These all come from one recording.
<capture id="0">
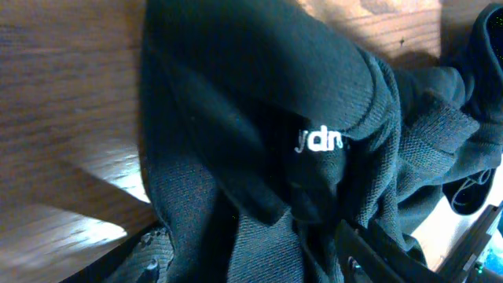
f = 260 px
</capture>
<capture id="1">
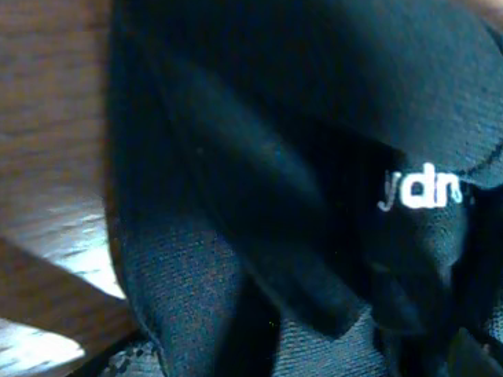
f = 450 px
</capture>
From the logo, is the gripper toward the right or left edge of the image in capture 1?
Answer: left
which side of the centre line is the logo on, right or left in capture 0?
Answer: right
